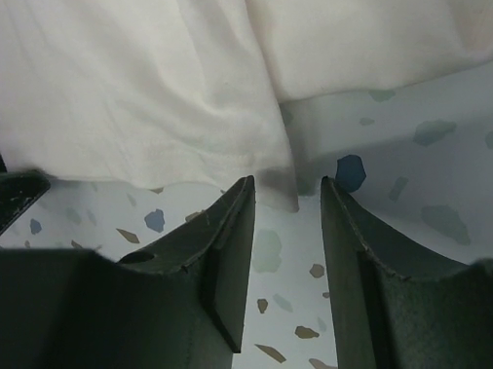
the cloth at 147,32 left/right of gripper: left
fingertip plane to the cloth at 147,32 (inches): 2.0
